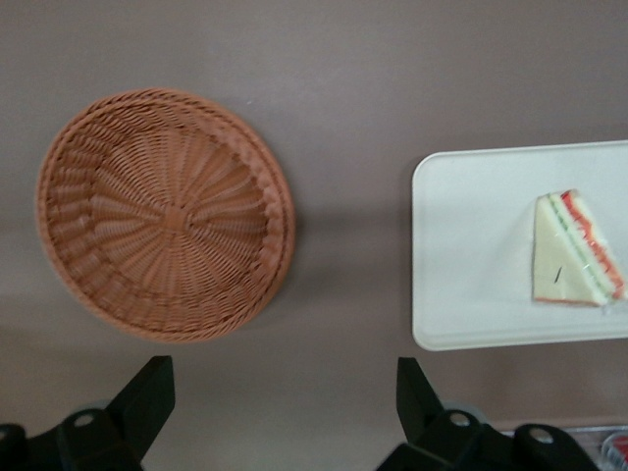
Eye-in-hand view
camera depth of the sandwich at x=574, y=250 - 43.5 centimeters.
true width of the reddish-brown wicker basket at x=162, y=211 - 29.0 centimeters.
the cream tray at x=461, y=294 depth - 51.3 centimeters.
